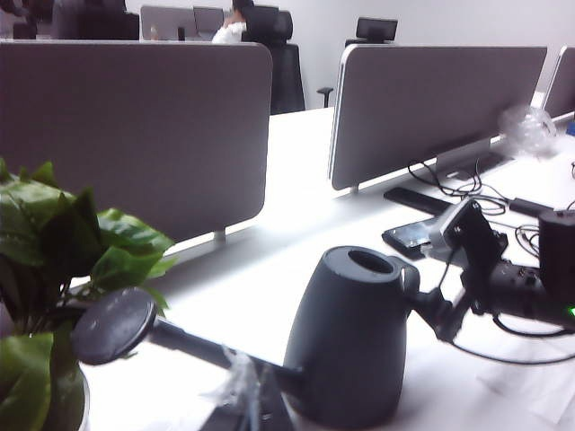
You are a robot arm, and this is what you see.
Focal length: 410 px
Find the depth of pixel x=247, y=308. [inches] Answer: Around 23.9 inches.
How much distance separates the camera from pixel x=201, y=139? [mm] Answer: About 647 millimeters from the camera.
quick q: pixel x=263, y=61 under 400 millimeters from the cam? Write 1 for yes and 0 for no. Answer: 0
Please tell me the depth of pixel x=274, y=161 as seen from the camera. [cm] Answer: I'd estimate 121.7 centimeters.
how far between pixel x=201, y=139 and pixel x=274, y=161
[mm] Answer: roughly 579 millimeters
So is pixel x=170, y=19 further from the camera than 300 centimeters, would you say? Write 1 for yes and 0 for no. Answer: 1
